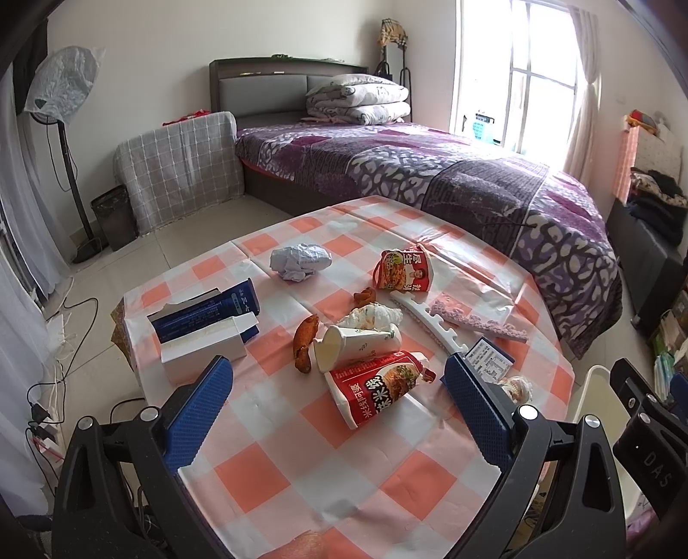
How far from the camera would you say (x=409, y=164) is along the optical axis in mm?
693

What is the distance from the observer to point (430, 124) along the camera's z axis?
2291mm

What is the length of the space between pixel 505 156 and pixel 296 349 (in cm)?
145.8

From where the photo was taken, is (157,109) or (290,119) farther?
(290,119)

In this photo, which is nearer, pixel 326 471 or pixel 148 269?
pixel 326 471

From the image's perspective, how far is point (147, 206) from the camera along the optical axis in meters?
1.042

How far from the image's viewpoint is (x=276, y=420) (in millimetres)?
240

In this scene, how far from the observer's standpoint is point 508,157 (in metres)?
1.123

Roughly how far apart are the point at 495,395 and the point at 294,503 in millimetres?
207

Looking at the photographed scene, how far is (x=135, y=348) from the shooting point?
29.0 cm

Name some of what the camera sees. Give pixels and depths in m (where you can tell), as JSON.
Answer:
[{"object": "white paper cup", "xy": [357, 346], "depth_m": 0.239}, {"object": "white notched strip", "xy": [426, 320], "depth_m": 0.331}, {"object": "orange-and-white checked cloth", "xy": [275, 473], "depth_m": 0.196}, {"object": "crumpled paper ball", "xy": [300, 261], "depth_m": 0.386}, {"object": "pink lace strip", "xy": [477, 323]}]

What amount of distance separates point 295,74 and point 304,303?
2.028 meters

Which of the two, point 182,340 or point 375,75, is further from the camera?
point 375,75

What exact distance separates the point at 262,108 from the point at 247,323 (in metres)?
1.813

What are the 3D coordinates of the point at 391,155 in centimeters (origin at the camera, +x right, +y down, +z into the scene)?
(16.5, -40.8, 75.5)

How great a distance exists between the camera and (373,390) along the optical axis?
222mm

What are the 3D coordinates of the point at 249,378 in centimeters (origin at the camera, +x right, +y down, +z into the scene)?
(-10.2, 10.7, 27.7)

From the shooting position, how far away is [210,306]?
0.311 meters
